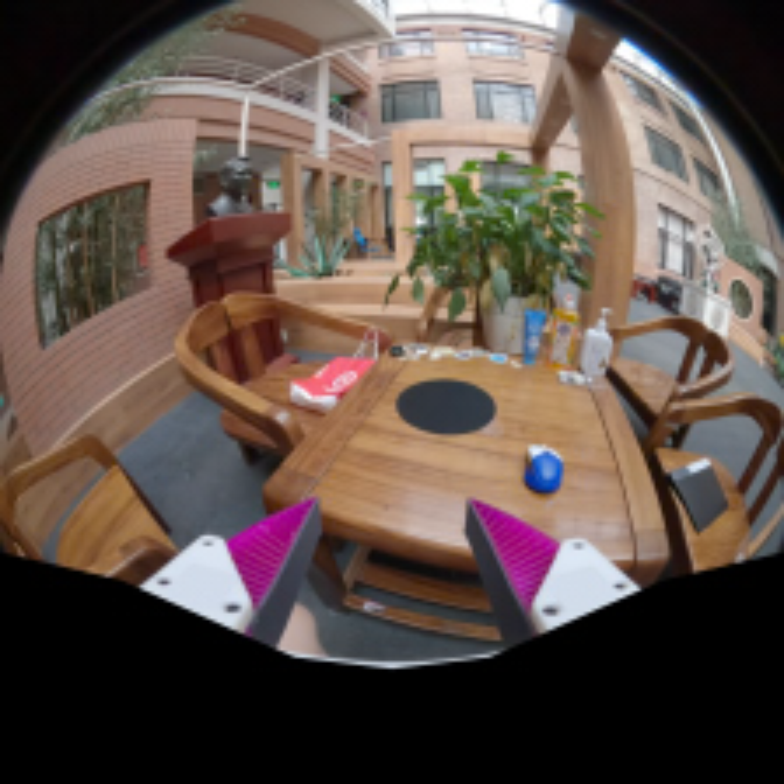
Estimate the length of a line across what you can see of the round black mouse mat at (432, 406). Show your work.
Physical size ≈ 21.6 cm
Opposite edges: (397, 406), (495, 406)
Apparent size = 495 - 397 = 98 px
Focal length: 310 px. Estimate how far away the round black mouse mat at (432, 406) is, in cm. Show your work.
Depth = focal length · physical size / apparent size = 310 · 21.6 / 98 = 68.3 cm
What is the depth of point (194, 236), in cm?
112.9
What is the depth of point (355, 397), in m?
0.693
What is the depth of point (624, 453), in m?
0.471
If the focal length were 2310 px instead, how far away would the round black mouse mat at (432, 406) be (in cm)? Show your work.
Depth = focal length · physical size / apparent size = 2310 · 21.6 / 98 = 509.1 cm
